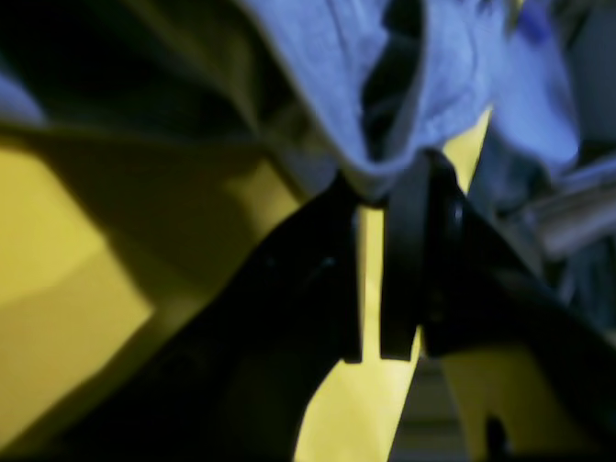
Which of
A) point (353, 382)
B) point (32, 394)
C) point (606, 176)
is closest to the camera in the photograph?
point (32, 394)

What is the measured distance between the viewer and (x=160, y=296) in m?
0.138

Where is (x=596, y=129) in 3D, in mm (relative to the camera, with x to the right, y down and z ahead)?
(762, -267, 1216)

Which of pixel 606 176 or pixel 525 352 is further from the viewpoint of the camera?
pixel 606 176

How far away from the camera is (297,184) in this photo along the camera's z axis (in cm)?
17.6

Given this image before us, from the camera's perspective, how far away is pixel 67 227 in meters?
0.128

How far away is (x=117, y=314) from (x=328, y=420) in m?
0.073

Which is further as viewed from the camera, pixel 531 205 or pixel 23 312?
pixel 531 205

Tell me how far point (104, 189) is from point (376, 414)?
4.47 inches

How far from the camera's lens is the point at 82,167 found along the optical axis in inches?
5.22

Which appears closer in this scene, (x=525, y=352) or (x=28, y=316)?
(x=525, y=352)

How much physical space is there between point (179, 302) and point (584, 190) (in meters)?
1.392

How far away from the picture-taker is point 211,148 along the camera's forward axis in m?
0.157

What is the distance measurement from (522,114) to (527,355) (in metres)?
1.128

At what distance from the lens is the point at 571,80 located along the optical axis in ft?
4.238

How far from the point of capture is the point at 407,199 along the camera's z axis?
0.095m

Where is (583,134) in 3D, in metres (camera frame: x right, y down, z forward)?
(0.735, -0.257, 1.233)

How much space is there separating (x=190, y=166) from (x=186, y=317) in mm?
43

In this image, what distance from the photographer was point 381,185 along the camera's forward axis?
0.321 ft

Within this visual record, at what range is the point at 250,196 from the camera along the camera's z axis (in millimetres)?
163

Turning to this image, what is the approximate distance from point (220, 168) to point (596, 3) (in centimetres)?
155.6

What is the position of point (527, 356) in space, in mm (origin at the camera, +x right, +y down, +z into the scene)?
(29, 17, 62)

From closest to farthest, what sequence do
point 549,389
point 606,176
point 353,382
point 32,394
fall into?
1. point 549,389
2. point 32,394
3. point 353,382
4. point 606,176
